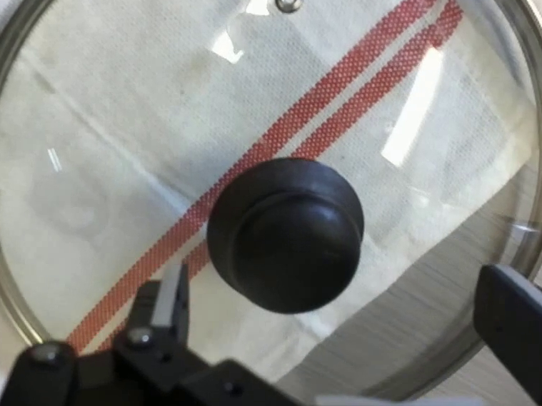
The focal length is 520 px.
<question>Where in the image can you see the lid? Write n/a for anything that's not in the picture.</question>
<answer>(x=245, y=124)</answer>
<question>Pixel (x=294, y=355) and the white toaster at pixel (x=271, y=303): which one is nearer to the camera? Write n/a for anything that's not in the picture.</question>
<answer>n/a</answer>
